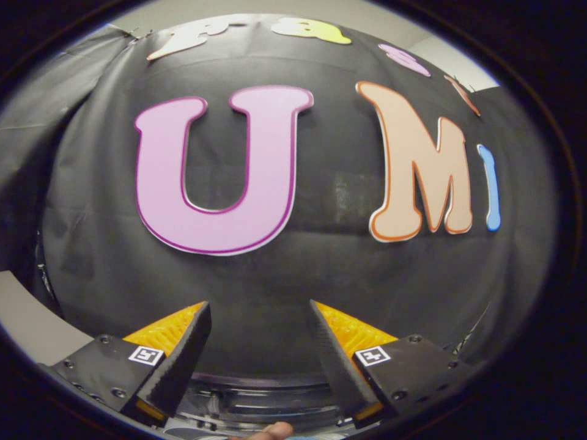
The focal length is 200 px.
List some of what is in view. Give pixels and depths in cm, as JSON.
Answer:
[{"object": "cloth wall", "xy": [262, 287], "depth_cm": 30.1}]

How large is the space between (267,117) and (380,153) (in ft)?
0.611

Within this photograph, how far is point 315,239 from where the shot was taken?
0.974ft

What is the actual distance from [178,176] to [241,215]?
0.128 meters

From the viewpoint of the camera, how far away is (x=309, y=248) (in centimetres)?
29.8

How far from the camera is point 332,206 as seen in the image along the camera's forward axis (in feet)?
0.958

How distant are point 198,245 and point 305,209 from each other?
0.177 meters

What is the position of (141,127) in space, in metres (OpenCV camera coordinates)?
(-0.274, -0.207, 0.255)

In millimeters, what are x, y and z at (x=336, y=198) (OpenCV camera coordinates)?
(64, -37, 291)

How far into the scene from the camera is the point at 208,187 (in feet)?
0.918

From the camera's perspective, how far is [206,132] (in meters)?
0.270

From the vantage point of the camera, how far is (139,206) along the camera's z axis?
273 mm

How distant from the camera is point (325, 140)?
279 mm

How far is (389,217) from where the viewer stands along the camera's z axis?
29.5 cm

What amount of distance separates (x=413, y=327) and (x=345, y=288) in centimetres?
25.1
